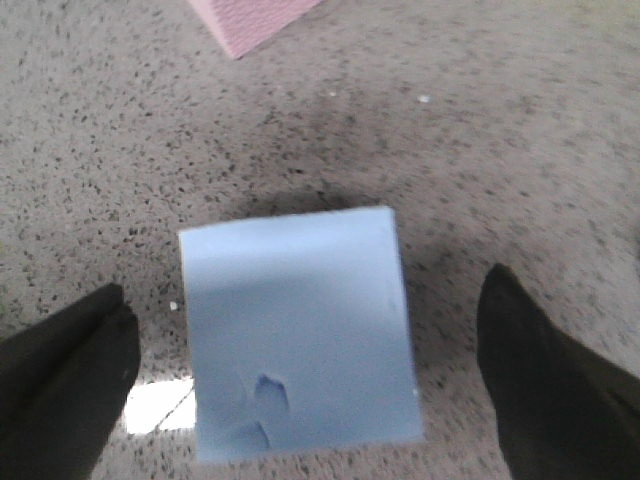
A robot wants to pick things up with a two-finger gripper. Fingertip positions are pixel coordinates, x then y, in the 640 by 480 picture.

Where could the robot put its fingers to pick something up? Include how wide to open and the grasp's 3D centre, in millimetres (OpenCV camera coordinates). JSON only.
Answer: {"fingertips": [[175, 337], [424, 306]], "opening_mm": 82, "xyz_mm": [-6, 34, 161]}

